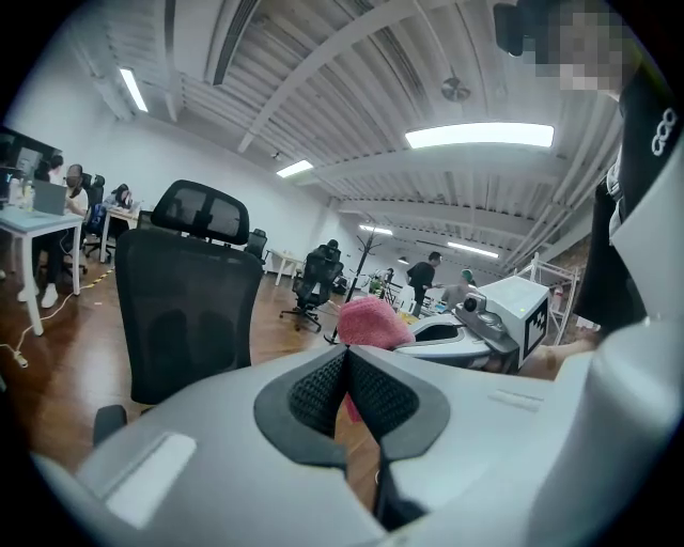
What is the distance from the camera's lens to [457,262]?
427.6cm

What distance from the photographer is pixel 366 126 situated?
69.45 inches

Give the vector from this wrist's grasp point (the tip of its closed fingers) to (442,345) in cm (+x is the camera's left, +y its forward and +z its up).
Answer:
(-8.6, 2.3, -2.0)

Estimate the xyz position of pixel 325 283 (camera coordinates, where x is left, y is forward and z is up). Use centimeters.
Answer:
(25.9, 213.6, -18.7)

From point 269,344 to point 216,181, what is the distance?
351.6cm

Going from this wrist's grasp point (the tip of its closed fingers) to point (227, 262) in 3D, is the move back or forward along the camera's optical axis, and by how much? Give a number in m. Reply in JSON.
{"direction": "forward", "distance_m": 0.380}

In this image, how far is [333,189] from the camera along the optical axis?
4269 millimetres

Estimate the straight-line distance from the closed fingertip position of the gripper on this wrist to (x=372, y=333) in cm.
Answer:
4.6

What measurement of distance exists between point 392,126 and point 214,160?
3523mm

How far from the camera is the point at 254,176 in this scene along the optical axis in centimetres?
322.2

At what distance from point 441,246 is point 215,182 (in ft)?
19.700

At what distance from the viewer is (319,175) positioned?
3.313m

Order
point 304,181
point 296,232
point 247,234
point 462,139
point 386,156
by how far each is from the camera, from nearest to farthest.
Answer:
1. point 247,234
2. point 462,139
3. point 386,156
4. point 304,181
5. point 296,232

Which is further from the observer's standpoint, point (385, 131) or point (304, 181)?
point (304, 181)

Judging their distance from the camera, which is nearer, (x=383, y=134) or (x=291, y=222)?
(x=383, y=134)

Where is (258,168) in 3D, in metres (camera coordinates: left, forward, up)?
(2.057, 3.193, 2.411)

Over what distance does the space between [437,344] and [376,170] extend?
2.831 meters

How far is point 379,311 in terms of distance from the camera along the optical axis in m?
0.155

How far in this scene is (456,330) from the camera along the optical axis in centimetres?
15.8

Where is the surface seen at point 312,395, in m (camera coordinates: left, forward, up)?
(0.017, 0.071, -0.066)

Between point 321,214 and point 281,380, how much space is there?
5.108 meters

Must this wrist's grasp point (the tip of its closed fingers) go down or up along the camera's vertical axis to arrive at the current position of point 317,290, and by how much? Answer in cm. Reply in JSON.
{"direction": "down", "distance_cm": 21.8}

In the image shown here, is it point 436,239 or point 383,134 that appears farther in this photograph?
point 436,239

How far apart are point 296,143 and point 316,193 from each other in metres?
1.927

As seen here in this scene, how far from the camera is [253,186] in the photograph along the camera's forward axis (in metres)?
3.278

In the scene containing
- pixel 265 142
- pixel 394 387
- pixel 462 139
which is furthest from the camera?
pixel 265 142

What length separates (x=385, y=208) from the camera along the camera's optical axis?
3868 mm
